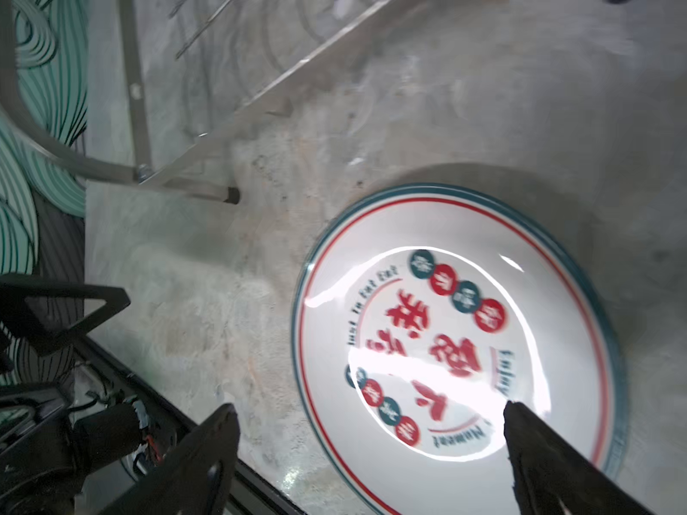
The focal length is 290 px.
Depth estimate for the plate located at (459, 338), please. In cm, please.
17.6 cm
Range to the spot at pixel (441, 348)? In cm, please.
18.3 cm
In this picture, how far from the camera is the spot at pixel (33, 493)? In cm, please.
31.5 cm
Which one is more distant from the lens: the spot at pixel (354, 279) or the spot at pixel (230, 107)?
The spot at pixel (230, 107)
